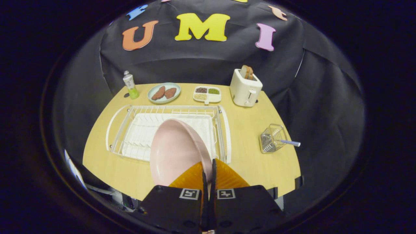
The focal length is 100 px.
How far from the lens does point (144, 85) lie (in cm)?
66.9

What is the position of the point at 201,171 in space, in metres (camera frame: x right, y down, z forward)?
(-0.011, 0.070, 0.110)

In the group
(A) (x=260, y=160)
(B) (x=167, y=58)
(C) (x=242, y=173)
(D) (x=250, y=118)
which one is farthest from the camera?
(B) (x=167, y=58)

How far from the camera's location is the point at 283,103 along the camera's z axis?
908 mm

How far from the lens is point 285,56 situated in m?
0.533

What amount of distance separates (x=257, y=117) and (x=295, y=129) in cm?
63.0

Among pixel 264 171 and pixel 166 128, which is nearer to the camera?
pixel 166 128

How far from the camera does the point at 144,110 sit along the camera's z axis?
1.507 ft

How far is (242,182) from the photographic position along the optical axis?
0.082 m

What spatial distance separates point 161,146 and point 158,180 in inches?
3.82

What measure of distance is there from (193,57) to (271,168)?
846 mm

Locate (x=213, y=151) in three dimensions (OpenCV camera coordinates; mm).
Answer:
(10, 129, 355)

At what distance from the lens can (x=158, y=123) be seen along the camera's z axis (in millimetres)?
421

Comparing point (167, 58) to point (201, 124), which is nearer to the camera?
point (201, 124)

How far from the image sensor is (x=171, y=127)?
8.43 inches

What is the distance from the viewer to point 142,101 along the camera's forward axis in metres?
0.523

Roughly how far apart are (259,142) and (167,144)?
1.178 ft
